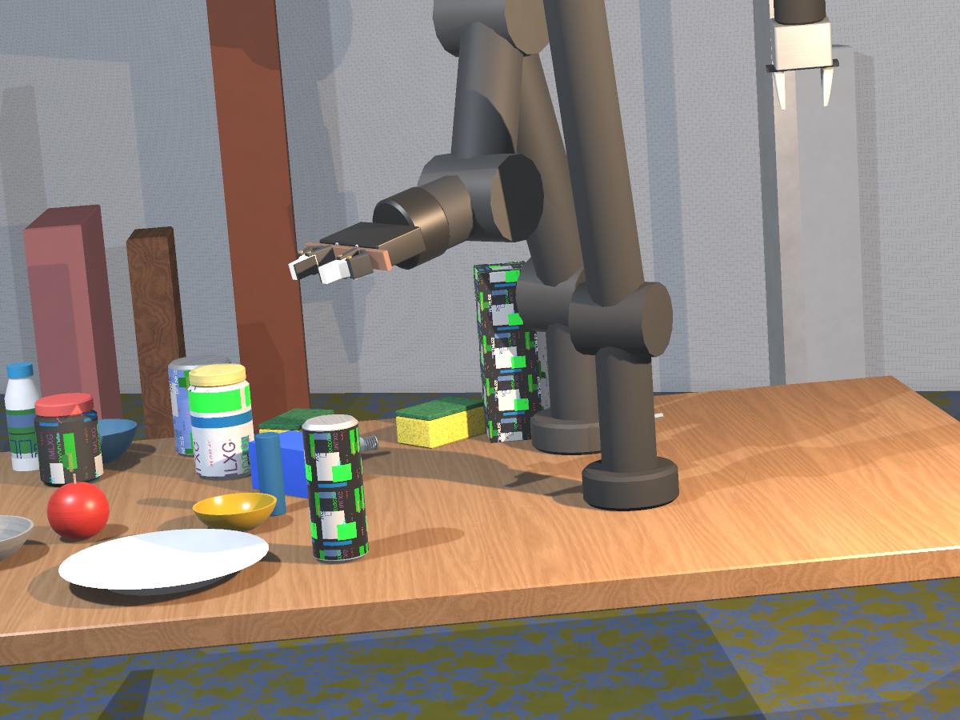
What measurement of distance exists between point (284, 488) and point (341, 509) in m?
0.297

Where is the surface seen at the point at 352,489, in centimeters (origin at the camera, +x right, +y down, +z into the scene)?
(-11.9, 12.1, 192.1)

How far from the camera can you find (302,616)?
5.936 feet

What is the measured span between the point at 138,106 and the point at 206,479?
150.16 inches

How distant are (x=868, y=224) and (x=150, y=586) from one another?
3.766m

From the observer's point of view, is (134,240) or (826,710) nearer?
(826,710)

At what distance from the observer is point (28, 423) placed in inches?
94.24

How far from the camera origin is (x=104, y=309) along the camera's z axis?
17.302 feet

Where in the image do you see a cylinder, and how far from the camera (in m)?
[270,469], 2.111 m

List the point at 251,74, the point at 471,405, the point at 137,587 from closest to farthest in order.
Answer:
the point at 137,587, the point at 471,405, the point at 251,74

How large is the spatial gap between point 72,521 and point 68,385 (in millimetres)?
3006

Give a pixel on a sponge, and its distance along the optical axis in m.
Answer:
(440, 422), 2.372 m

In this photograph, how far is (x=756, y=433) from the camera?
2.332 m

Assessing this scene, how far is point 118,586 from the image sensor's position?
6.225 feet

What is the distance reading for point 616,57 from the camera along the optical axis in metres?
5.488

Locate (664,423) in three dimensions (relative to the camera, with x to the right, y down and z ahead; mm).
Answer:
(217, 75, 2412)

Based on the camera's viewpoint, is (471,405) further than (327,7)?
No

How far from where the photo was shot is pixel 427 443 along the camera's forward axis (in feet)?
7.771

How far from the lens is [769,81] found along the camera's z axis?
378.2 centimetres
